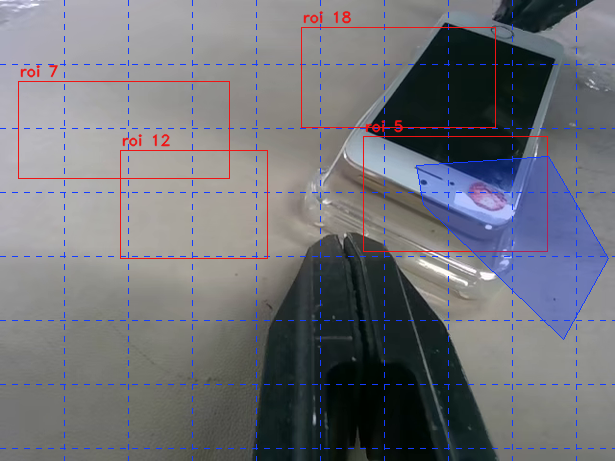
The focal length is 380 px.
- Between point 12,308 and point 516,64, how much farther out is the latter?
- About 6.2 centimeters
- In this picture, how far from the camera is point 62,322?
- About 8.8 centimeters
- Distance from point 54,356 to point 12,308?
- About 1.7 centimeters
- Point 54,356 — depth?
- About 8.3 centimeters
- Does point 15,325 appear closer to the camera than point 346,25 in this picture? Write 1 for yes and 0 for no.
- 1
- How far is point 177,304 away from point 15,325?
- About 3.6 centimeters
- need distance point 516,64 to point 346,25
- About 7.9 centimeters
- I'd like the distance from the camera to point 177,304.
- About 9.2 centimeters
